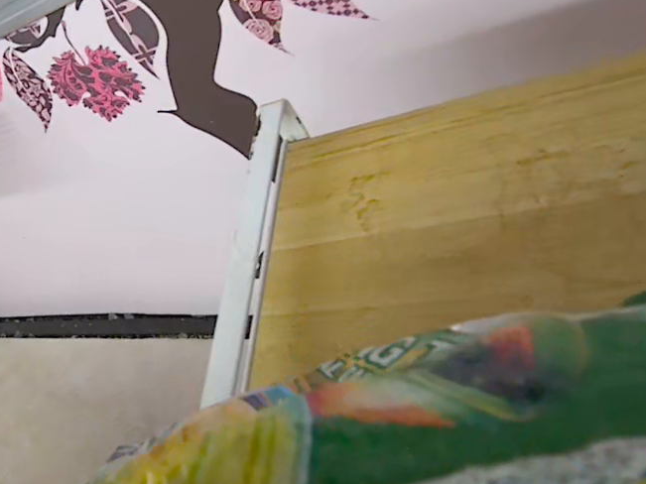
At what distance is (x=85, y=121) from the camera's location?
57.2 cm

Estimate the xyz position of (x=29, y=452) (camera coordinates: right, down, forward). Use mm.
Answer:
(-337, 238, 741)

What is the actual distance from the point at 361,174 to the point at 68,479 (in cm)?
55.5

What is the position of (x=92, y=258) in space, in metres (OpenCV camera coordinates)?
(-0.265, 0.020, 0.758)

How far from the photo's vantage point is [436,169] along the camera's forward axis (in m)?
0.293

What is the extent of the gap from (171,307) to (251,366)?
54.5 centimetres

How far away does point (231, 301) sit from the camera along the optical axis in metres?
0.259

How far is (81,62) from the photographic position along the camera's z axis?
1.695 ft

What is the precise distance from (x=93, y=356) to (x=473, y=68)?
521 millimetres

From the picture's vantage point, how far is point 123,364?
0.764 meters

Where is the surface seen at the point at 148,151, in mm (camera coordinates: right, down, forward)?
(-155, -77, 596)

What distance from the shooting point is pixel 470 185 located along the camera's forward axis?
0.926 feet

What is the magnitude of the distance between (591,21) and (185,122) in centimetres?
27.6

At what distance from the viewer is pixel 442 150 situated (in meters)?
0.297

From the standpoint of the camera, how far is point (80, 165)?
0.625 m

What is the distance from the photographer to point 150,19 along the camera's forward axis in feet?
1.570

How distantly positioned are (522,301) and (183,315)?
0.580 m
